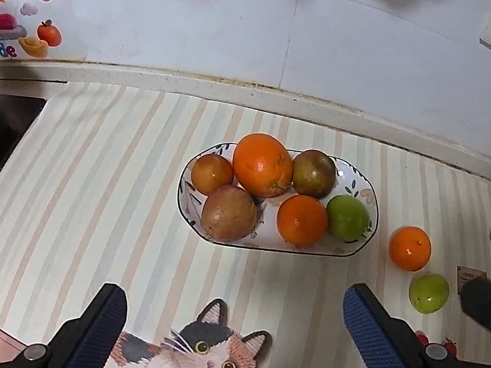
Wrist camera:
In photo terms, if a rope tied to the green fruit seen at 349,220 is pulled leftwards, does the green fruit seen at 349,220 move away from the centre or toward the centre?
Toward the centre
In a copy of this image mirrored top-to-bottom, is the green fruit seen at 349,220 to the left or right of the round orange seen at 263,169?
Right
